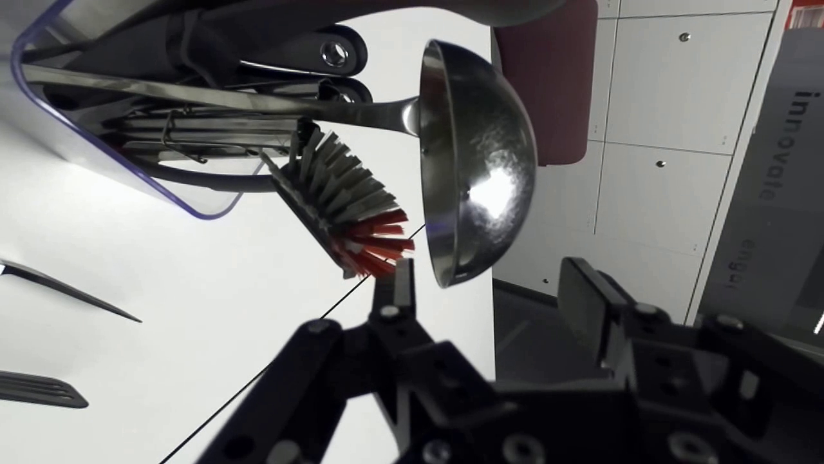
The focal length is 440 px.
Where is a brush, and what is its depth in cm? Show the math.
Location: (344, 207)
Endpoints: (307, 228), (373, 176)
Apparent size = sqrt((373 - 307)**2 + (228 - 176)**2) = 84 px
Real size ~ 3.8 cm
Depth = focal length * real size / apparent size = 440 * 3.8 / 84 = 19.9 cm
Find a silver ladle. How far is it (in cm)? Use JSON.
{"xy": [467, 120], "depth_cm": 12.9}
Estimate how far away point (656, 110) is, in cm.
136.8
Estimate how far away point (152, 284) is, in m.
0.37
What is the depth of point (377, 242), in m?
0.20
